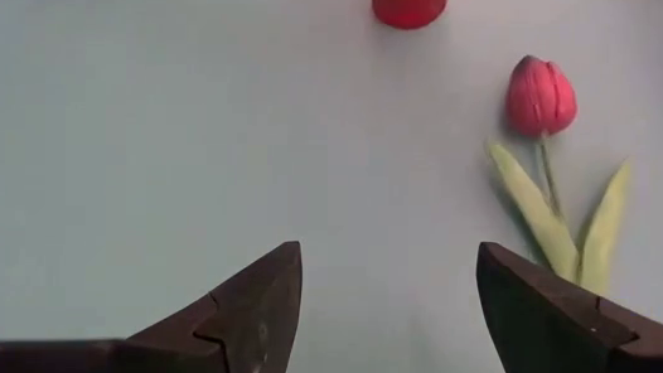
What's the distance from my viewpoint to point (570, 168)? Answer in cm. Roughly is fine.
23

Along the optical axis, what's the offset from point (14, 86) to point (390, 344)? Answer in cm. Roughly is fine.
-11

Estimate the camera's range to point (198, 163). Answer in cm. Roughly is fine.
27

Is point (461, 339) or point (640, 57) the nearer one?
point (461, 339)

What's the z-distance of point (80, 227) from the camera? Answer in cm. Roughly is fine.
27

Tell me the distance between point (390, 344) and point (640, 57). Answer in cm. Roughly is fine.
24

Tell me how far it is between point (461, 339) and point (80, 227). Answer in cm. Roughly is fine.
24

